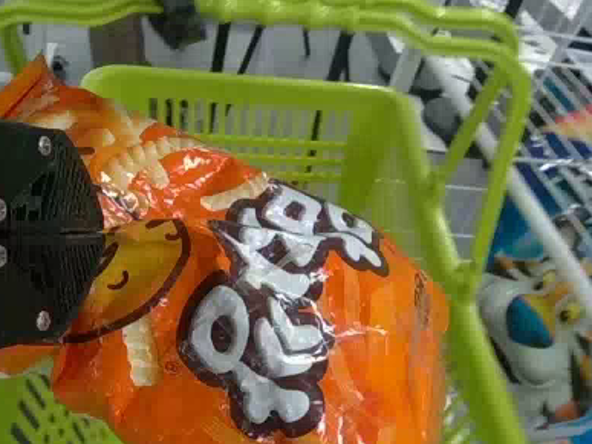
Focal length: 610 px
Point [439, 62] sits 50 centimeters from the camera.
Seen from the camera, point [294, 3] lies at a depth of 26 centimeters.
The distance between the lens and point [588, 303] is 33 centimeters.
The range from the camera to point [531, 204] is 38 centimeters.
